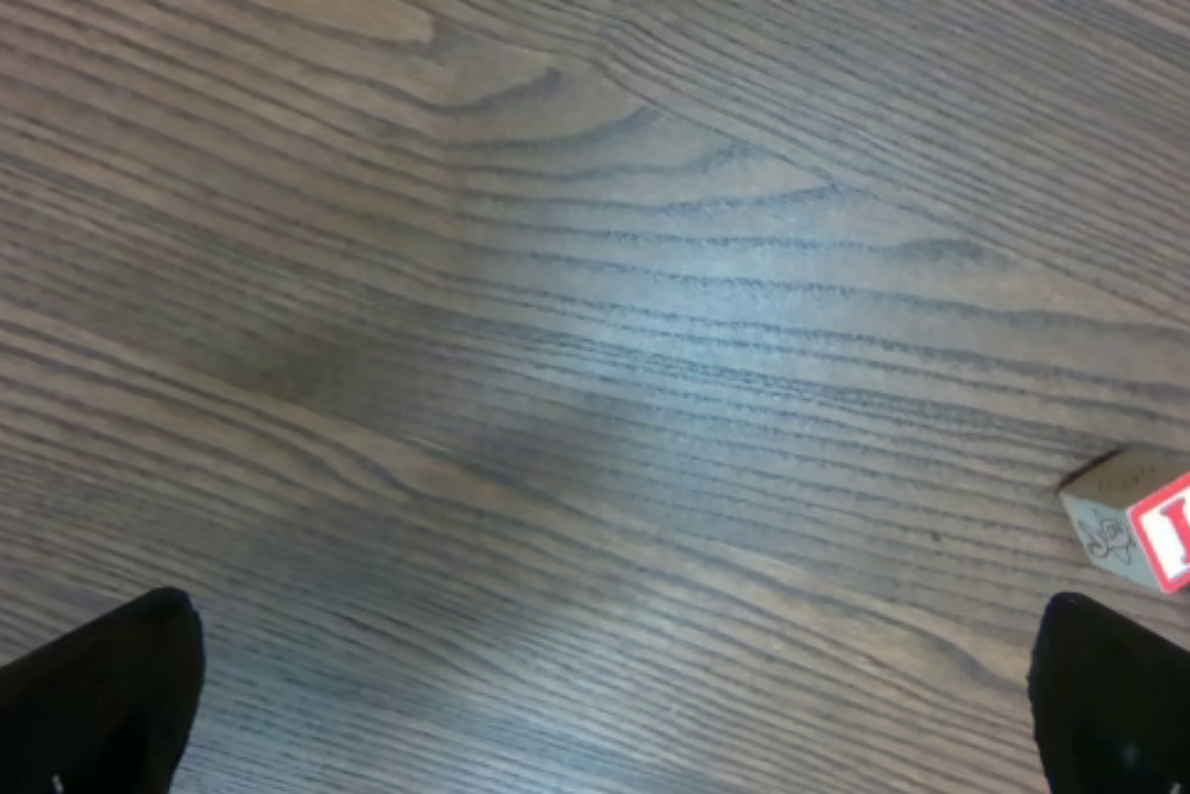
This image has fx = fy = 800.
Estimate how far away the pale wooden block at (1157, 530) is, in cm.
23.7
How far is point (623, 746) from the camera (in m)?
0.250
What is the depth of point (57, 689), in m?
0.071
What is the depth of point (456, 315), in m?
0.240
